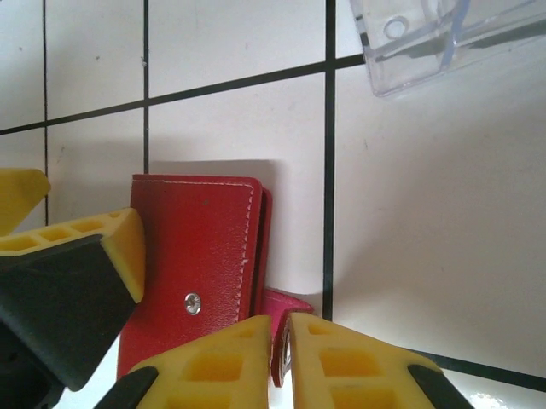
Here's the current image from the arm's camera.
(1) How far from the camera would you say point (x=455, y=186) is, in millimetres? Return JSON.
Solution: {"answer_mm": 103}
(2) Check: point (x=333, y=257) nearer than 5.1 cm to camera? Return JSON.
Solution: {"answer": false}
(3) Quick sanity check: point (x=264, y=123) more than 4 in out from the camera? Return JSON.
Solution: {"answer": true}
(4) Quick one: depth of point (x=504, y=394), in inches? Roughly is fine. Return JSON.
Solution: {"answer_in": 4}
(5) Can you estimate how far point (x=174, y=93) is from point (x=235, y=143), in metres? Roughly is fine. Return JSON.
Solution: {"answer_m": 0.05}
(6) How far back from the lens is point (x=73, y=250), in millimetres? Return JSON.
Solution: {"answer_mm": 109}
